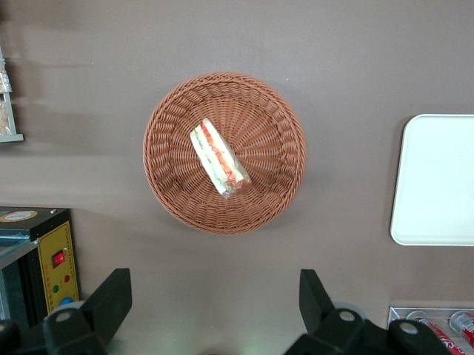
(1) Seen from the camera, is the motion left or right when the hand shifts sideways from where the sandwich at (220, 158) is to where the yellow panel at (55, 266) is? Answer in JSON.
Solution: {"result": "left"}
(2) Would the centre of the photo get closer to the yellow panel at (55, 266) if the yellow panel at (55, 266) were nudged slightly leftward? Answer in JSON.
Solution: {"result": "no"}
